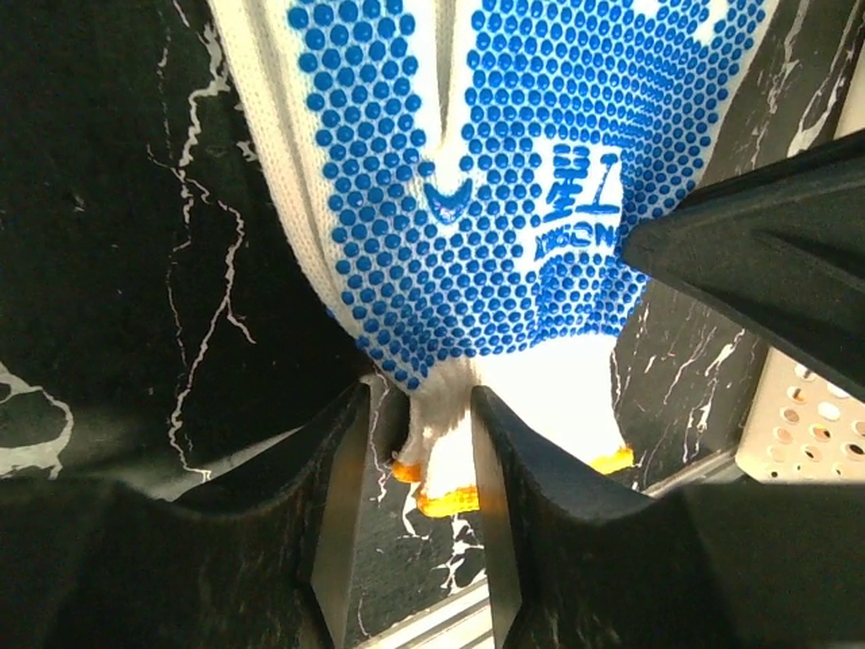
Question: What is the distance between the camera and the glove? A rough figure will do. Reply in plain English.
Answer: About 11 centimetres.

